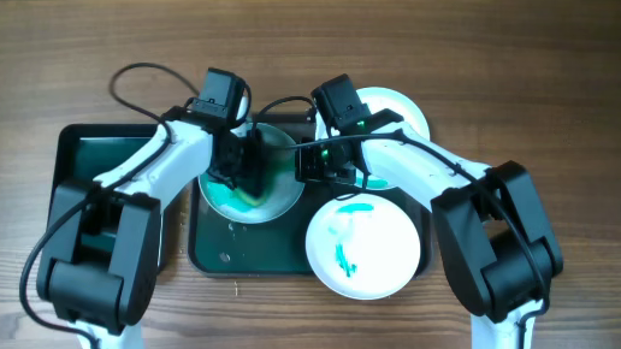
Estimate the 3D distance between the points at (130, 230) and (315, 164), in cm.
41.6
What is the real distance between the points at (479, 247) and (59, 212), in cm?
38.2
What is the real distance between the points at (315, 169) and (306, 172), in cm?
1.8
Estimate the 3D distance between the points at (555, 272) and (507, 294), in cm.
5.4
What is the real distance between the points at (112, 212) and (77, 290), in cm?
7.8
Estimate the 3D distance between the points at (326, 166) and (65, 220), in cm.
43.0
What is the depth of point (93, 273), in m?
0.497
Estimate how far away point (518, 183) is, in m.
0.507
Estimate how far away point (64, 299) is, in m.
0.502
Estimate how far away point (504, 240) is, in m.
0.526
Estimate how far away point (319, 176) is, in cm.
85.0
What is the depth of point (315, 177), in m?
0.847
